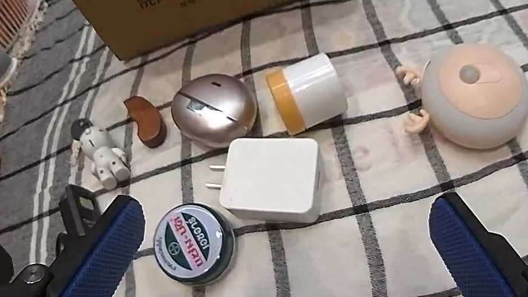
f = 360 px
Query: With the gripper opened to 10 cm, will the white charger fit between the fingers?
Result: Yes.
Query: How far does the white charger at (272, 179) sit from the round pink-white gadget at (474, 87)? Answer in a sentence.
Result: In the real scene, the round pink-white gadget at (474, 87) and the white charger at (272, 179) are separated by 12 cm, point to point.
